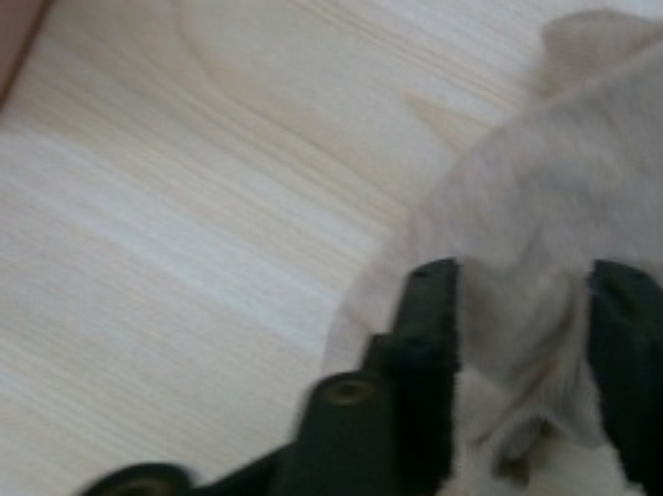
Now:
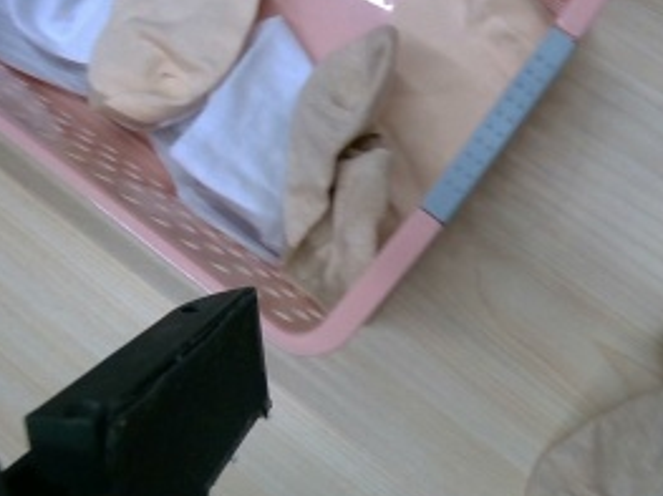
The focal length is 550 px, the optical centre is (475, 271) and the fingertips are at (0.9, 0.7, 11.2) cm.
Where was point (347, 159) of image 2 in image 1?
out of view
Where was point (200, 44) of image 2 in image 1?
out of view
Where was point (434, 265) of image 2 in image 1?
out of view
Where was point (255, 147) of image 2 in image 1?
out of view
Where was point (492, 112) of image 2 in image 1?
out of view
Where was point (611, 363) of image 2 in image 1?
[438, 133]
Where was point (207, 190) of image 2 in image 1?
out of view
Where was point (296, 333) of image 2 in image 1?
out of view
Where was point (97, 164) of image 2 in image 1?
out of view
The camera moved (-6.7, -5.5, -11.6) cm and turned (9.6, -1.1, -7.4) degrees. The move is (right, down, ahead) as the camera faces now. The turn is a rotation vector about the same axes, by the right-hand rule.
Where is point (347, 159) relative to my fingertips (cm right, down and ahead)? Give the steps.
Match in image 1: out of view, so can't triangulate
Estimated depth ~ 23.9 cm
Right of the camera = (x - centre x) * depth / focal length = (347 - 475) * 23.9 / 550 = -5.6 cm
Down from the camera = (y - centre y) * depth / focal length = (159 - 271) * 23.9 / 550 = -4.9 cm
From the fingertips = (right, down, depth) - fingertips = (-5.6, -4.9, 23.9) - (0.9, 0.7, 11.2) = (-6.5, -5.6, 12.7) cm
Between the fingers? no
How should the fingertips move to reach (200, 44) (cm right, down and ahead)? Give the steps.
Match in image 1: out of view, so can't triangulate
Estimated depth ~ 25.6 cm
Right of the camera ~ -12.9 cm
Down from the camera ~ -10.7 cm
From the fingertips = (right, down, depth) - fingertips = (-12.9, -10.7, 25.6) - (0.9, 0.7, 11.2) = (-13.8, -11.4, 14.4) cm
Between the fingers? no
